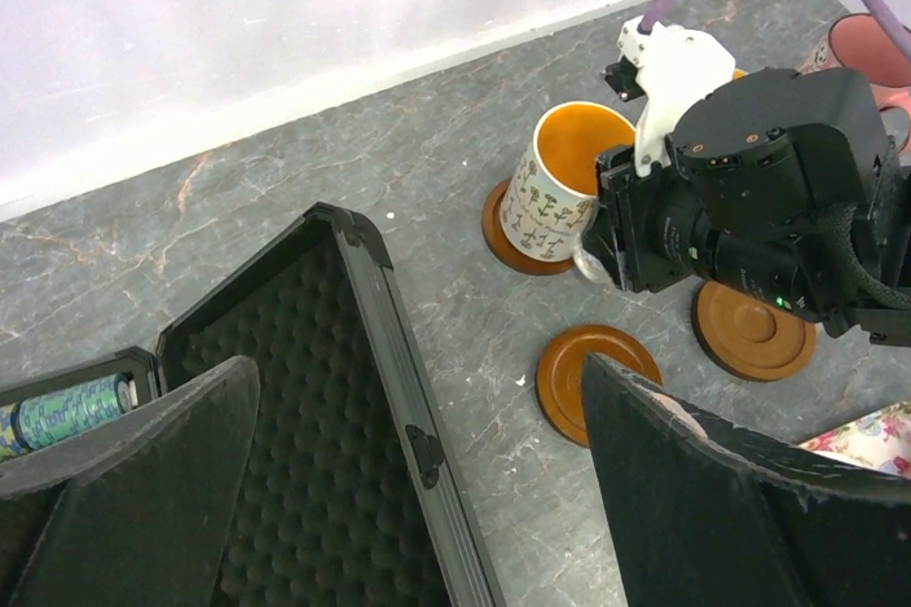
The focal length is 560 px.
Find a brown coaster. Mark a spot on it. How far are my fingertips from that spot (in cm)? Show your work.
Where the fingertips would meet: at (416, 368), depth ≈ 14.9 cm
Brown coaster: at (756, 338), depth ≈ 50.5 cm
Forward = object depth - fingertip depth = 50.5 - 14.9 = 35.6 cm
Right of the fingertips ≈ 30.4 cm
Down from the fingertips ≈ 1.8 cm
Total distance = √(forward² + right² + down²) = √(35.6² + 30.4² + 1.8²) = 46.8 cm
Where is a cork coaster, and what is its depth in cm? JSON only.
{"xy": [509, 254], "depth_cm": 52.6}
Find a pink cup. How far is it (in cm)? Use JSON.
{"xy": [856, 47], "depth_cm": 51.4}
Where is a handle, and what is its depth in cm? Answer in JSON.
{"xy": [901, 101], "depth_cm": 47.6}
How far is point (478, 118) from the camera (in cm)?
60.2
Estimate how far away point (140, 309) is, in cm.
50.6
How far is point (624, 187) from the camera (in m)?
0.337
